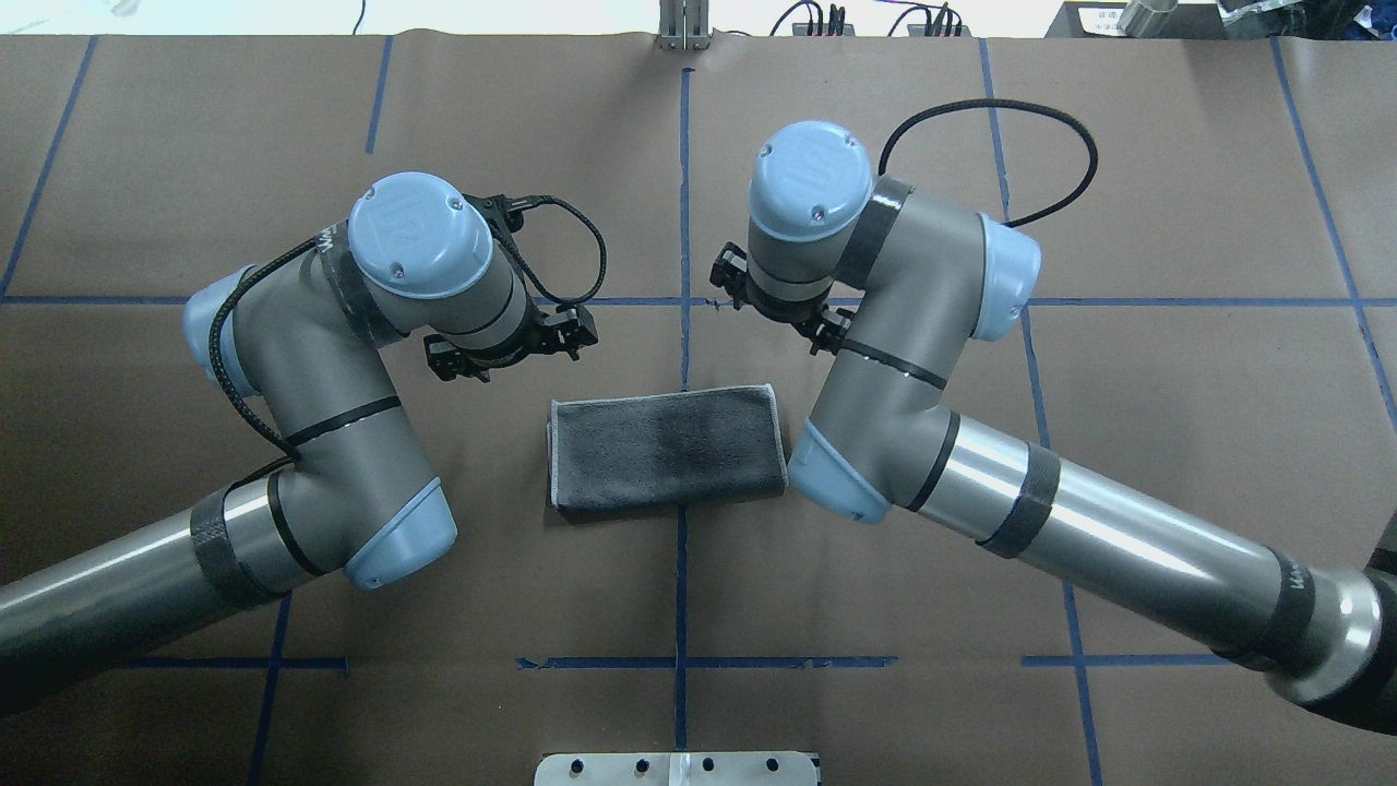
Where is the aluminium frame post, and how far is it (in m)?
(683, 24), 0.990 m
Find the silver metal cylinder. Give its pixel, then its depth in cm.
(1141, 19), 107.9 cm
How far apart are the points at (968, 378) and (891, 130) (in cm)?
34.8
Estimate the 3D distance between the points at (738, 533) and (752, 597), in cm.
6.7
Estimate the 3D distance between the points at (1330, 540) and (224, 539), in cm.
101.2
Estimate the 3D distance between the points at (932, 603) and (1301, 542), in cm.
39.8
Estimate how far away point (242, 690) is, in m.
0.74
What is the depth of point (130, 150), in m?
0.97
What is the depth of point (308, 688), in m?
0.74
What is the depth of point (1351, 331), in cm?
89.4
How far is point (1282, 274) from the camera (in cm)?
91.5
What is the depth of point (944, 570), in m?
0.79
